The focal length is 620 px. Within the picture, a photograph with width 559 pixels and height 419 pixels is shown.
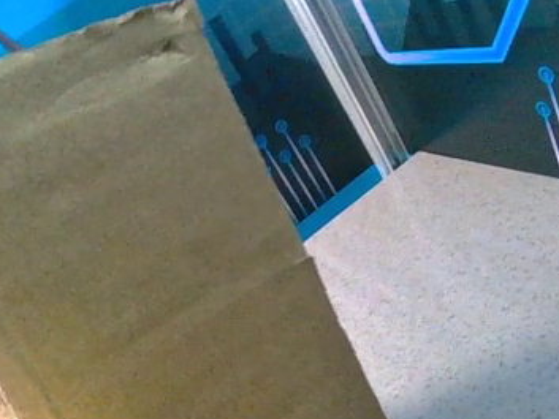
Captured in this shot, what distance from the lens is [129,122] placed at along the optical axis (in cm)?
10.2

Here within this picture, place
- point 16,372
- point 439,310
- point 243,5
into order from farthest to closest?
point 243,5
point 439,310
point 16,372

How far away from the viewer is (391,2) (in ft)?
2.39

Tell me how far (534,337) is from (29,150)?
1.603ft

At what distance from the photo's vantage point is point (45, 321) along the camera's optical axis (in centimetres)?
9.2

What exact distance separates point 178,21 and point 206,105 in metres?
0.01

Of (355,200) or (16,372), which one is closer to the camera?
(16,372)

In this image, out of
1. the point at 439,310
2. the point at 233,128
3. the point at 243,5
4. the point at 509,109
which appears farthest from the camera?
the point at 243,5

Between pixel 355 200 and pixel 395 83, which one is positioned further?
pixel 355 200

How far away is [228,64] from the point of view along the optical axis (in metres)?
0.83

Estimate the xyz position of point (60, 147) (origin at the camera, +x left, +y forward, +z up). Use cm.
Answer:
(3.4, 9.7, 0.9)

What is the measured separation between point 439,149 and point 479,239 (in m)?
0.22

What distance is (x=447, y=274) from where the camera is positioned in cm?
62.7

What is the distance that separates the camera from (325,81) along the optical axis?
2.936 ft

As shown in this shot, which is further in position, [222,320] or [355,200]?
[355,200]

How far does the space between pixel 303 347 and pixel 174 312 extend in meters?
0.02

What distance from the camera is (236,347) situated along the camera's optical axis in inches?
4.09

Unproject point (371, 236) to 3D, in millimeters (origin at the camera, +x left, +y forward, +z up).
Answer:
(-113, 766, -34)

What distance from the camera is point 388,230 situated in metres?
0.76

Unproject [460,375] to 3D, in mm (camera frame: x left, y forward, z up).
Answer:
(-150, 508, -139)

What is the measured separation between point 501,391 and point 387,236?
0.981ft

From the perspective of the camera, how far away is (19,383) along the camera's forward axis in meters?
0.09
